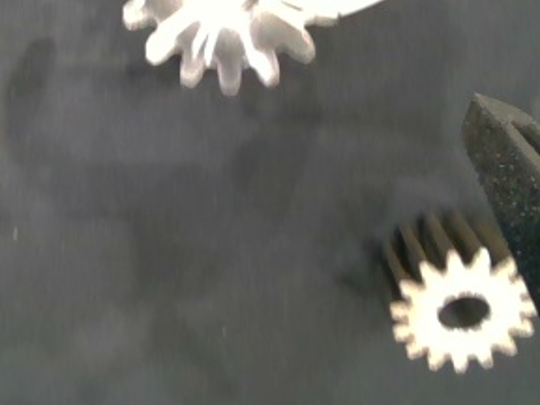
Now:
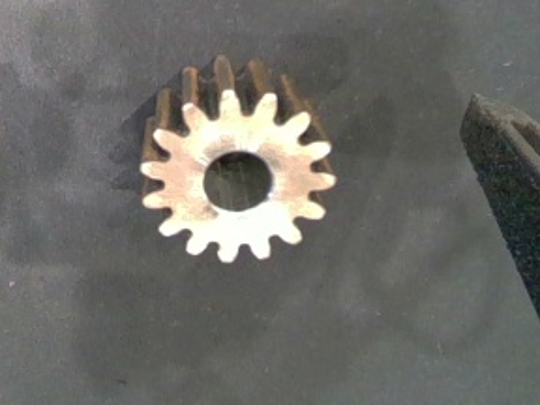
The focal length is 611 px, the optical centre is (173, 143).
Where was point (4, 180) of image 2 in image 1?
[255, 257]
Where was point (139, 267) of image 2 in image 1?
[328, 343]
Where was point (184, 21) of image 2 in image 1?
[439, 182]
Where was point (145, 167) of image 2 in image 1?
[403, 288]
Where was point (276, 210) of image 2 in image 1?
[481, 339]
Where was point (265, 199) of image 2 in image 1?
[476, 329]
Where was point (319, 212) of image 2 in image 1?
[511, 348]
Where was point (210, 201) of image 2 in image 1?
[438, 321]
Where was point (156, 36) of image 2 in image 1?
[414, 186]
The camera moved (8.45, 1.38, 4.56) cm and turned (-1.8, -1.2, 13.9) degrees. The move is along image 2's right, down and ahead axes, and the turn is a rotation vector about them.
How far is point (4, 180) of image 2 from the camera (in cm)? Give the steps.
In image 1: (255, 257)
Lens distortion: small
Corrected for the turn = (255, 257) rotated by (1.8, 1.2, -13.9) degrees = (290, 213)
Parallax in x = 290 - 4 = 286 px
Pixels from centre = 290 - 173 = 117 px
Depth = (focal length * move right - pixels from centre * move ahead) / parallax = (611 * 8.45 - 117 * 4.56) / 286 = (5162.95 - 533.52) / 286 = 4629.43 / 286 = 16.2 cm
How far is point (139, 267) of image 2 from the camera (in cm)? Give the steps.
In image 1: (328, 343)
Lens distortion: small
Corrected for the turn = (328, 343) rotated by (1.8, 1.2, -13.9) degrees = (381, 279)
Parallax in x = 381 - 139 = 242 px
Pixels from centre = 381 - 173 = 208 px
Depth = (focal length * move right - pixels from centre * move ahead) / parallax = (611 * 8.45 - 208 * 4.56) / 242 = (5162.95 - 948.48) / 242 = 4214.47 / 242 = 17.4 cm
